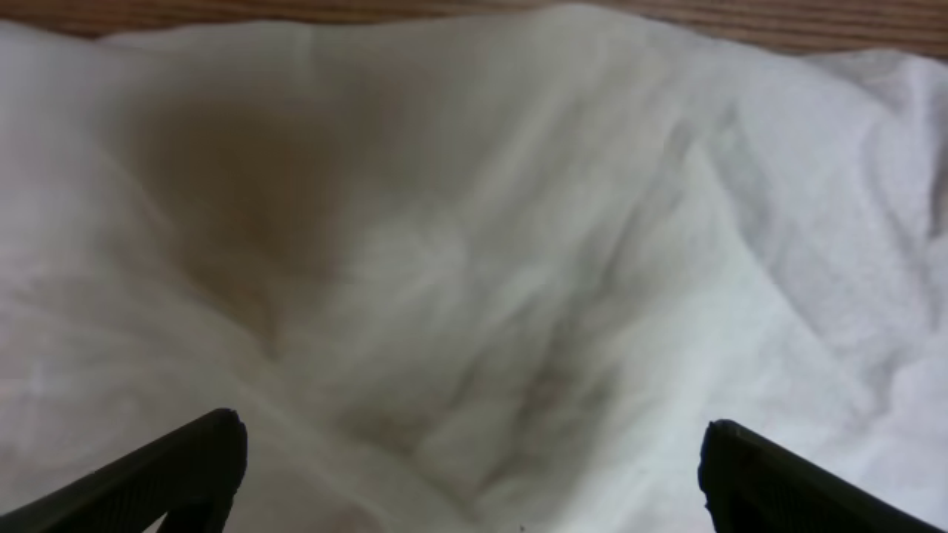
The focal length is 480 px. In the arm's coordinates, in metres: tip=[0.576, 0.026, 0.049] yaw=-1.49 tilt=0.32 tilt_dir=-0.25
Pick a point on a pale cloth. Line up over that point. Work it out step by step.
Pale cloth: at (492, 243)
Going straight down, the gripper lands at: (453, 351)
Gap right in the picture ≈ 0.011 m
Gap up in the picture ≈ 0.034 m
Picture right, in the arm's axes = (cos(yaw), sin(yaw)) = (cos(-1.49), sin(-1.49)) = (0.081, -0.997)
Picture up, in the arm's axes = (-sin(yaw), cos(yaw)) = (0.997, 0.081)
Move = gap right * picture right + gap up * picture up = 0.011 * (0.081, -0.997) + 0.034 * (0.997, 0.081) = (0.035, -0.008) m
Target = tip + move = (0.576, 0.026) + (0.035, -0.008) = (0.611, 0.018) m
Length of the move = sqrt(0.035^2 + (-0.008)^2) = 0.036 m
Lined up before moving (within 0.02 m)? 0.036 >= 0.02, so no
